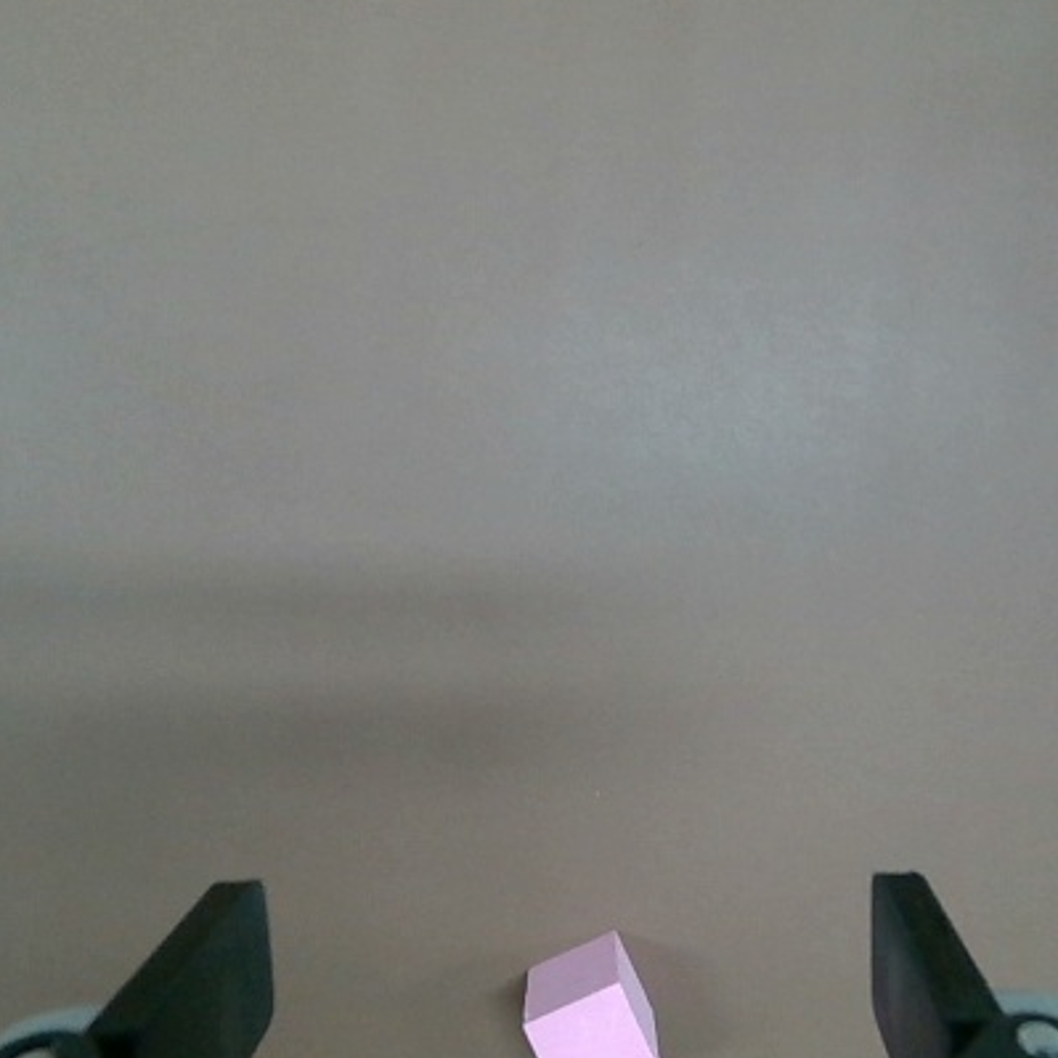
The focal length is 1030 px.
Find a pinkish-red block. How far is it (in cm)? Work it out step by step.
Position in the image: (589, 1027)
Edge pixels: (535, 1048), (646, 999)
Apparent size = sqrt((646 - 535)^2 + (1048 - 999)^2) = 121 px
Physical size: about 6.9 cm
Depth = focal length * physical size / apparent size = 1030 * 6.9 / 121 = 58.7 cm
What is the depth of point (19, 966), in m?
0.611
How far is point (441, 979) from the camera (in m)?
0.631
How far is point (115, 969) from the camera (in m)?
0.615
